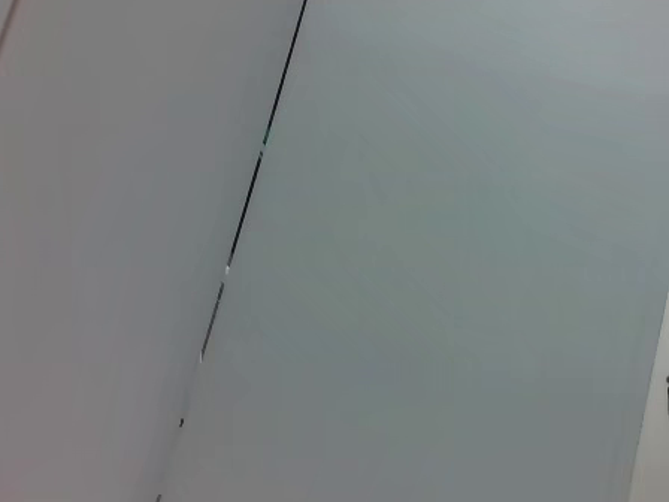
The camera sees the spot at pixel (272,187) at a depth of 879 mm.
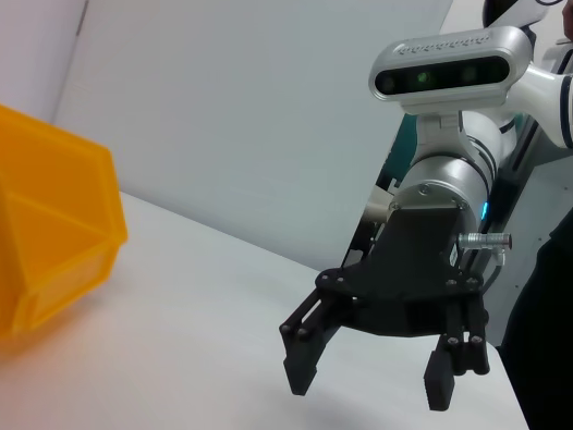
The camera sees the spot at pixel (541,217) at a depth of 1939 mm.
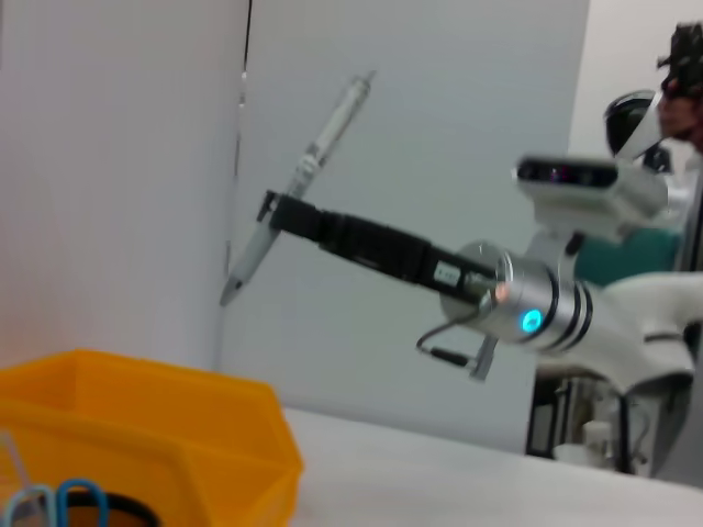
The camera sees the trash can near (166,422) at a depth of 553 mm.
